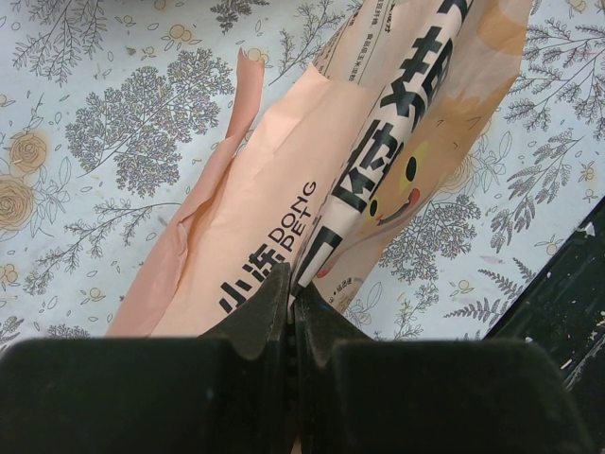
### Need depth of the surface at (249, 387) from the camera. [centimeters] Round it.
5 cm

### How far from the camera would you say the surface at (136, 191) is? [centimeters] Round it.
27 cm

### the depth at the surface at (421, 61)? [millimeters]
103 mm

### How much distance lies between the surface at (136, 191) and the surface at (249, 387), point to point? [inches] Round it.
10 in

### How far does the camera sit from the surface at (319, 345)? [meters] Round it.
0.07 m

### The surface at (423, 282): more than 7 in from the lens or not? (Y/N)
Y

